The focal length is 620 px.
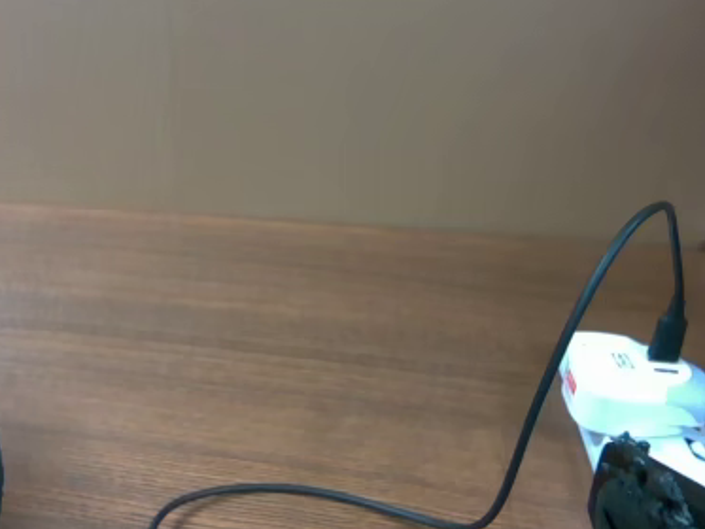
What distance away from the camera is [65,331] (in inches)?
17.08

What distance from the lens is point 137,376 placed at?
39.5 centimetres

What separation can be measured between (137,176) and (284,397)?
34.2 cm

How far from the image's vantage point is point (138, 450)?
338 millimetres

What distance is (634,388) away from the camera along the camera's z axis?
1.081 ft

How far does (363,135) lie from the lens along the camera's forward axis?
0.587m

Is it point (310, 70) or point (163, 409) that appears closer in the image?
point (163, 409)

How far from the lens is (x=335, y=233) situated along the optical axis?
609 mm

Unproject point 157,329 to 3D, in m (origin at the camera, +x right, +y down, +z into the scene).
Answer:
(-0.144, 0.048, 0.444)

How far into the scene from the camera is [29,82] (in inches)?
22.72

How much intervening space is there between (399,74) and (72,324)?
0.352 meters

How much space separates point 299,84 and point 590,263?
0.314 meters

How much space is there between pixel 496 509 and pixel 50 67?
545 millimetres

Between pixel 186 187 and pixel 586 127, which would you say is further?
pixel 186 187

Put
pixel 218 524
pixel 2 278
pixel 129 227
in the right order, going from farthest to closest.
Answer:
1. pixel 129 227
2. pixel 2 278
3. pixel 218 524

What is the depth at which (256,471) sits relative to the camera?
331 millimetres

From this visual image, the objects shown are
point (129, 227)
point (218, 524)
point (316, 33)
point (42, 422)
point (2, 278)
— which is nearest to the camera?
point (218, 524)

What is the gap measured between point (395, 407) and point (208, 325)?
0.509 ft

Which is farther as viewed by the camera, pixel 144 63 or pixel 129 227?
pixel 129 227

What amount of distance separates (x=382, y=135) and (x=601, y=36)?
0.670ft

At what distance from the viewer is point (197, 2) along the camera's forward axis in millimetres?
535

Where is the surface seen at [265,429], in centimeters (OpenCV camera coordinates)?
(-5.1, 9.7, 35.9)

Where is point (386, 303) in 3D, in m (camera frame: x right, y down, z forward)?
(0.026, 0.031, 0.496)
